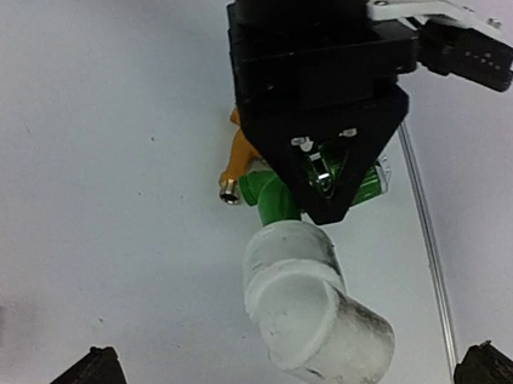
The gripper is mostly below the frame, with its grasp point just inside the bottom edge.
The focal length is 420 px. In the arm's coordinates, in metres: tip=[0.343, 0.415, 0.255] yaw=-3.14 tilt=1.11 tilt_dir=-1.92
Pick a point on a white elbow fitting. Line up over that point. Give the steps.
White elbow fitting: pixel (325, 338)
Going straight down, the gripper lands at: (104, 372)
Gap right in the image ≈ 0.024 m
Gap up in the image ≈ 0.013 m
Image right, in the arm's axes = (cos(yaw), sin(yaw)) = (cos(-3.14), sin(-3.14)) = (-1.000, -0.002)
Image up, in the arm's axes = (-sin(yaw), cos(yaw)) = (0.002, -1.000)
Move = gap right × image right + gap up × image up = 0.024 × (-1.000, -0.002) + 0.013 × (0.002, -1.000) = (-0.024, -0.013) m
Target = tip + move = (0.343, 0.415) + (-0.024, -0.013) = (0.319, 0.402) m
Length of the move = √((-0.024)² + (-0.013)²) = 0.027 m
Lined up before moving (within 0.02 m)? 0.027 ≥ 0.02, so no
